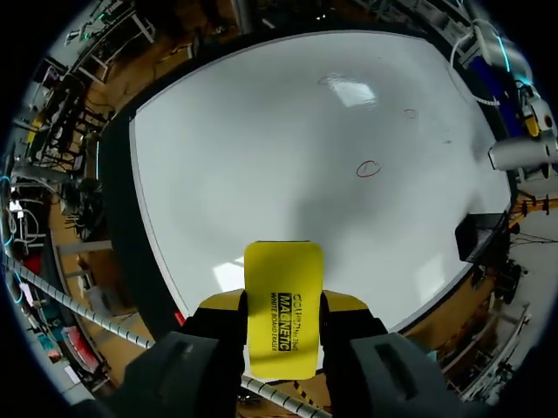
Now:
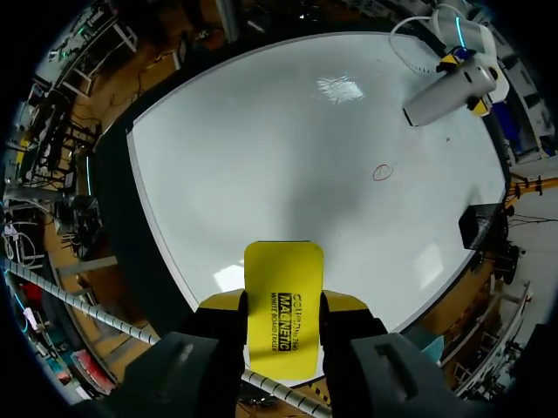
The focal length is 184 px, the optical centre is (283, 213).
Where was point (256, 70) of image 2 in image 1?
[262, 64]
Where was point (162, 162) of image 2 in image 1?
[161, 152]
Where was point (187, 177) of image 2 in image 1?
[182, 168]
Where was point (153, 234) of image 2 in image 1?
[145, 223]
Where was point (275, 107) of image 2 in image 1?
[278, 102]
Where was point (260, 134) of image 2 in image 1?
[259, 128]
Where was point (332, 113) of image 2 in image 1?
[337, 111]
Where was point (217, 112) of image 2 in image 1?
[218, 105]
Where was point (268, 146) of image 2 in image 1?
[266, 141]
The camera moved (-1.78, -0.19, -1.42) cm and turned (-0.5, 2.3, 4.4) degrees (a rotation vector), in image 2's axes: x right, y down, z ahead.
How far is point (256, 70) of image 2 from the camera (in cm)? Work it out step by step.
Match in image 1: (262, 64)
Lens distortion: too large to triangulate
Depth ≈ 24.2 cm
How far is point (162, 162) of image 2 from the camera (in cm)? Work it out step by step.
Match in image 1: (161, 152)
Lens distortion: too large to triangulate
Depth ≈ 23.7 cm
